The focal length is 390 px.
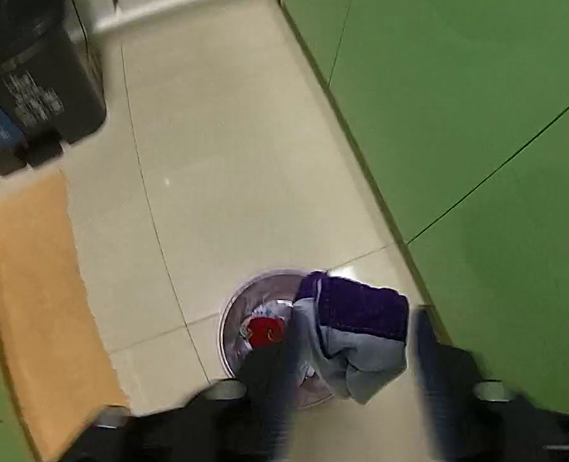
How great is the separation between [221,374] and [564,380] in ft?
1.933

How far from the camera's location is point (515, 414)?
62 millimetres

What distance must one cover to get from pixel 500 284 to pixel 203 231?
568 mm

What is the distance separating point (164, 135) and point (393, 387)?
738 mm

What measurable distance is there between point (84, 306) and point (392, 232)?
67.9cm

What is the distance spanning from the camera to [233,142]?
2.795 ft

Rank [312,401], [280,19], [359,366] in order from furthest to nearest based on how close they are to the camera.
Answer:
[280,19] > [312,401] > [359,366]

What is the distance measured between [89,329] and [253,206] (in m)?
0.440

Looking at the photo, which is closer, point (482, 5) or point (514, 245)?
point (482, 5)

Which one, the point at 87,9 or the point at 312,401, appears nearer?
the point at 312,401

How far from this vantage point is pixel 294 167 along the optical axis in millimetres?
837

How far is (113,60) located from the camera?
0.920 metres

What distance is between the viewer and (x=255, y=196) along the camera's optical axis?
816 mm

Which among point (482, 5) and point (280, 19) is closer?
point (482, 5)

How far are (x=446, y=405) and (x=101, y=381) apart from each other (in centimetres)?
79.4

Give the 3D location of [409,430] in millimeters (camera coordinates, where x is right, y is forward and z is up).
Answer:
(236, 678, -405)

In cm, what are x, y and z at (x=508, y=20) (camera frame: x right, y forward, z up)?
(20.7, 28.8, 20.6)

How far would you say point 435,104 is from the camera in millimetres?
470

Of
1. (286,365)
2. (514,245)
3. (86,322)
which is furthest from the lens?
(86,322)

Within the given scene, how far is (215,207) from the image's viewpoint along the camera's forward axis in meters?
0.807

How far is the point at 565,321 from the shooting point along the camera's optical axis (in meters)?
0.351

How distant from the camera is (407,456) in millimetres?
661

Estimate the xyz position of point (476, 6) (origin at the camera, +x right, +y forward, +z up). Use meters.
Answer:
(0.190, 0.319, 0.237)
